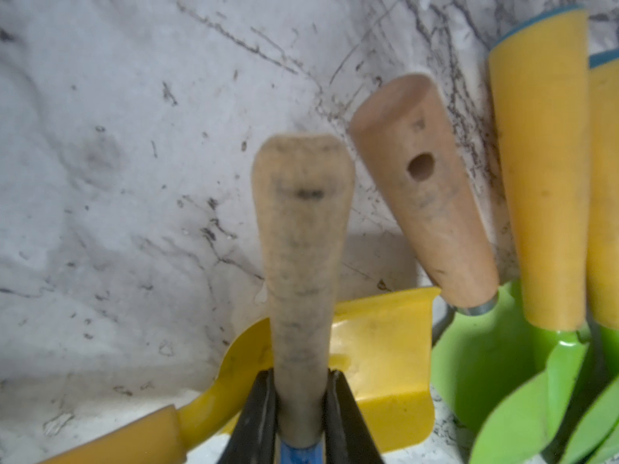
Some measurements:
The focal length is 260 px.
(1) Compare the depth of pixel 15,432 and pixel 452,404; which is closer to the camera?
Solution: Pixel 15,432 is the nearer one.
(2) Say whether pixel 398,275 sits closer to the lens than pixel 151,306 does. Answer yes or no.
Solution: No.
(3) How much distance separates the camera from pixel 395,275? Roughly is fine.
Solution: Looks like 11cm.
(4) What's the distance to pixel 261,40 from the camera position? Roughly is fine.
Solution: That's 8cm.
(5) Give the 3D distance separating pixel 261,40 and pixel 398,275. Roughly is fine.
Solution: Estimated: 10cm.
(6) Measure how far pixel 15,432 and pixel 395,275 are from each other. Roughly is fine.
Solution: Straight line: 15cm.
(7) Depth to pixel 469,74, please. Roughly is fine.
Solution: I'd say 11cm.
